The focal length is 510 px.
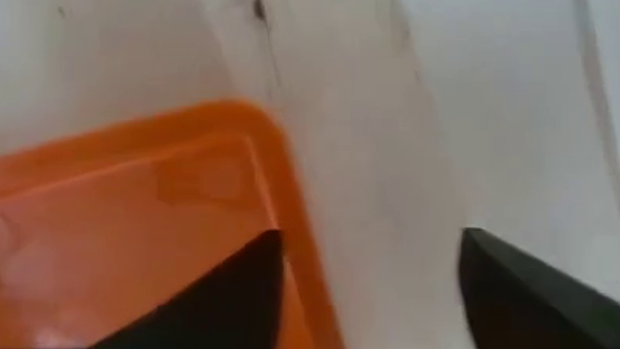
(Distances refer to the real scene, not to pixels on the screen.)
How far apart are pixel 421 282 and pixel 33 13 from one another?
12.4cm

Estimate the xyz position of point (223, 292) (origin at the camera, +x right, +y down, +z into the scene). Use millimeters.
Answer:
(-13, 17, 74)

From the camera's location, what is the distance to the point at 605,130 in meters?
0.126

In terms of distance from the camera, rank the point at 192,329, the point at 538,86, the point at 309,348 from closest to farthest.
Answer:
the point at 192,329 < the point at 538,86 < the point at 309,348

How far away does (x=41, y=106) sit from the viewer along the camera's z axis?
13.2 cm

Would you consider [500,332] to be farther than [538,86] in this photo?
No

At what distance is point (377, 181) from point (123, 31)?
7.5 cm

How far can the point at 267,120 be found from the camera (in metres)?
0.129

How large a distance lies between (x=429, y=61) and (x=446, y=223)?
0.145 ft

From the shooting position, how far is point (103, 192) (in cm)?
12.7

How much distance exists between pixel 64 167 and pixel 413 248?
3.69 inches

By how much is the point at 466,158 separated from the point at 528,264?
0.050 m

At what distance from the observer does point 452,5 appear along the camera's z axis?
11.9 cm

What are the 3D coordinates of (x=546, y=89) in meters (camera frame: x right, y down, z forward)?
(0.060, -0.021, 0.124)

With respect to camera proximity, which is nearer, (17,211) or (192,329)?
(192,329)

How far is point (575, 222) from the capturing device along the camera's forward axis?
0.441 feet

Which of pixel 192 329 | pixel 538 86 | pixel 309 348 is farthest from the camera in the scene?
pixel 309 348

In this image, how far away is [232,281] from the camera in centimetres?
7.8

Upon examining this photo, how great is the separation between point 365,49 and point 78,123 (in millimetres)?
77

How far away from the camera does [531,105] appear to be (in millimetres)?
125

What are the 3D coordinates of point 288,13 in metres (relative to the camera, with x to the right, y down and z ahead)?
(-0.005, -0.039, 0.122)

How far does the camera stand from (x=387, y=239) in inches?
5.46
